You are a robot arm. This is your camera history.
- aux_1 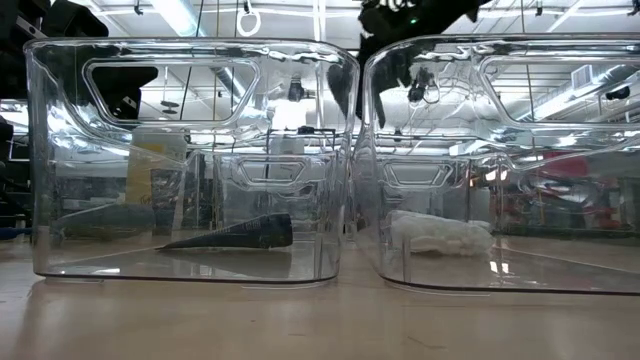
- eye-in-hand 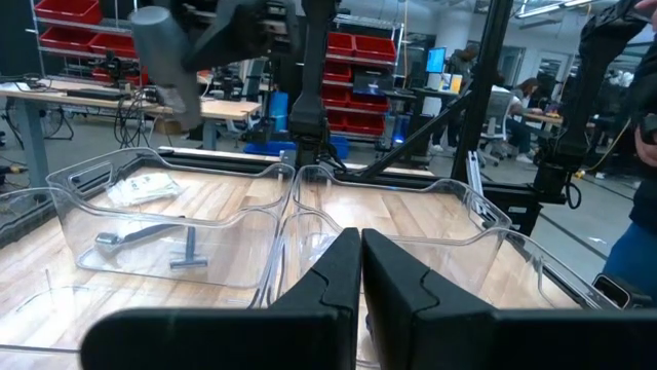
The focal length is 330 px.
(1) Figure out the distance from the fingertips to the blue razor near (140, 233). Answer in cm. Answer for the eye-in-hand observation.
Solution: Roughly 36.4 cm.
